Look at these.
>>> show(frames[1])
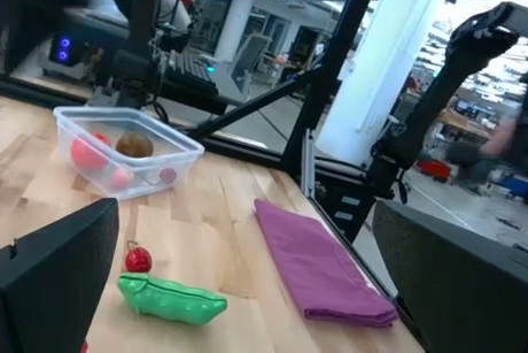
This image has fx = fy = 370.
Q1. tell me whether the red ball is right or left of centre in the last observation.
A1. left

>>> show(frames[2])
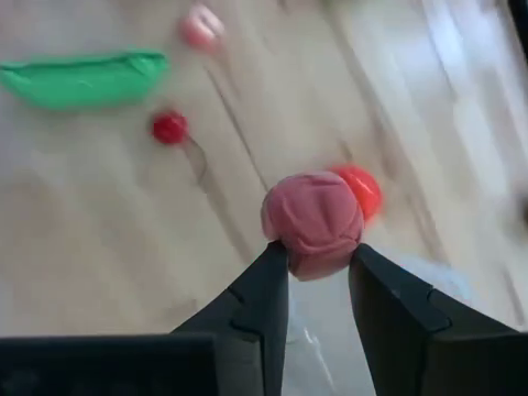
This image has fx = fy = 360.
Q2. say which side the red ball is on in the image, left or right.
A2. left

